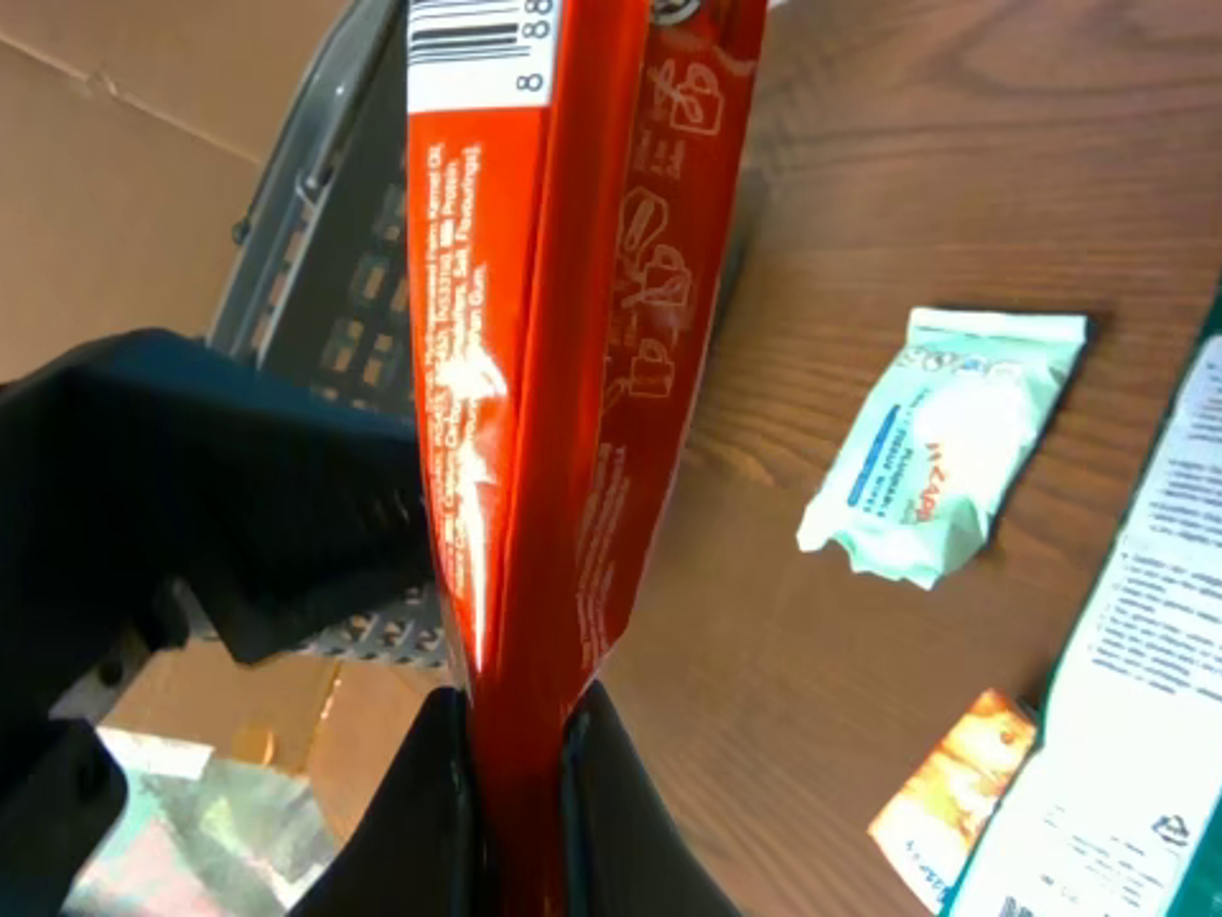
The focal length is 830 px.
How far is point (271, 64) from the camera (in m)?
0.778
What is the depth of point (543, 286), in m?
0.069
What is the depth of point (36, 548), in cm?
13.4
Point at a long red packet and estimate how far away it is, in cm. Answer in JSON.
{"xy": [563, 258], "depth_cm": 6.9}
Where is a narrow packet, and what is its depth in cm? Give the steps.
Position in the image: (966, 393)
Opposite edges: (872, 571), (1003, 315)
Size in the image = sqrt((1003 - 872)^2 + (571 - 315)^2) = 288 px
Real size: about 12.5 cm
Distance = focal length * real size / size in the image = 830 * 12.5 / 288 = 36.0 cm
